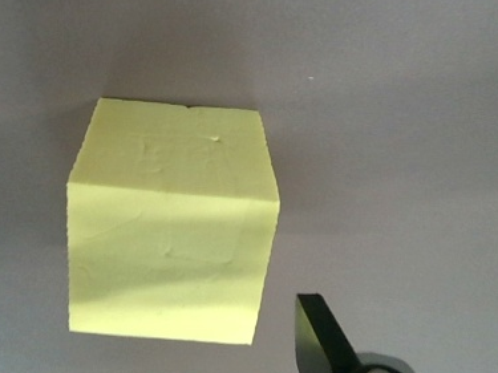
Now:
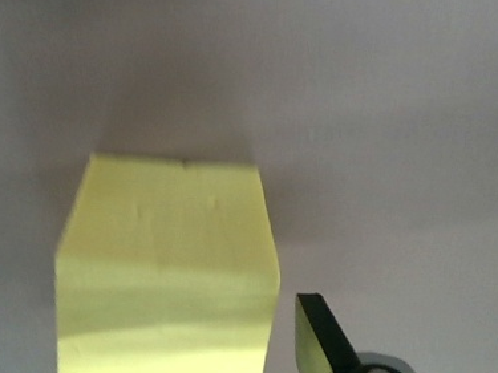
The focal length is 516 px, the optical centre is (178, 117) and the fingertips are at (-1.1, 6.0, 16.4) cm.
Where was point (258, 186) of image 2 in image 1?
[259, 124]
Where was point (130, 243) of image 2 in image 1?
[137, 173]
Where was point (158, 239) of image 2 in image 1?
[164, 170]
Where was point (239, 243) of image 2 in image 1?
[241, 172]
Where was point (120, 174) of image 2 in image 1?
[127, 114]
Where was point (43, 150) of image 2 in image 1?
[52, 96]
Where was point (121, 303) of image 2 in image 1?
[129, 227]
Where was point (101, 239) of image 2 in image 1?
[109, 170]
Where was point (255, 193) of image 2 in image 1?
[256, 129]
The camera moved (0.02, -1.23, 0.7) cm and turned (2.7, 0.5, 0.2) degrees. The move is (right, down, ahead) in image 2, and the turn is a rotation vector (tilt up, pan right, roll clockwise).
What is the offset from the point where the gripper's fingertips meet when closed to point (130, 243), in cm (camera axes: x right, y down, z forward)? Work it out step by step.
Match in image 1: (137, 173)
Lens distortion: small
With the camera's turn undone = (137, 173) rotated by (-2.7, -0.5, -0.2) degrees = (132, 198)
Parallax in y = 198 - 243 = -45 px
Pixels from centre = 198 - 117 = 81 px
Depth = (focal length · move down - pixels from centre · move ahead) / parallax = (516 · (-1.23) - 81 · 0.7) / (-45) = (-634.68 - 56.7) / (-45) = -691.38 / (-45) = 15.4 cm
Right of the camera = (x - centre x) · depth / focal length = (130 - 178) · 15.4 / 516 = -1.4 cm
Down from the camera = (y - centre y) · depth / focal length = (243 - 117) · 15.4 / 516 = 3.8 cm
From the fingertips = (right, down, depth) - fingertips = (-1.4, 3.8, 15.4) - (-1.1, 6.0, 16.4) = (-0.3, -2.2, -1.0) cm
Between the fingers? no
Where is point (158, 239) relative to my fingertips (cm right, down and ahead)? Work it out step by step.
Match in image 1: (164, 170)
Lens distortion: small
With the camera's turn undone = (164, 170) rotated by (-2.7, -0.5, -0.2) degrees = (160, 195)
Parallax in y = 195 - 239 = -44 px
Pixels from centre = 195 - 117 = 78 px
Depth = (focal length · move down - pixels from centre · move ahead) / parallax = (516 · (-1.23) - 78 · 0.7) / (-44) = (-634.68 - 54.6) / (-44) = -689.28 / (-44) = 15.7 cm
Right of the camera = (x - centre x) · depth / focal length = (158 - 178) · 15.7 / 516 = -0.6 cm
Down from the camera = (y - centre y) · depth / focal length = (239 - 117) · 15.7 / 516 = 3.7 cm
From the fingertips = (right, down, depth) - fingertips = (-0.6, 3.7, 15.7) - (-1.1, 6.0, 16.4) = (0.5, -2.3, -0.7) cm
Between the fingers? no
